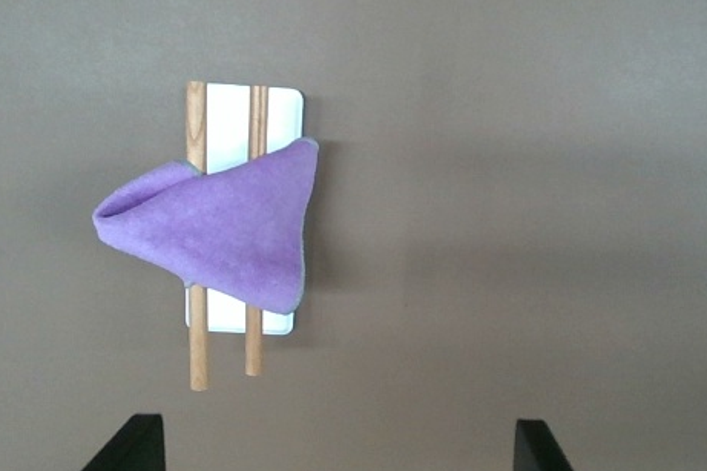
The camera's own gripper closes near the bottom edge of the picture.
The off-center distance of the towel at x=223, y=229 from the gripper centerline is 10.4 cm to the left.
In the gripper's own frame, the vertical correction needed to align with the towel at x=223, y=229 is 3.7 cm up.
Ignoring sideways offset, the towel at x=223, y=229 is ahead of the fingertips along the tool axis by 27.3 cm.
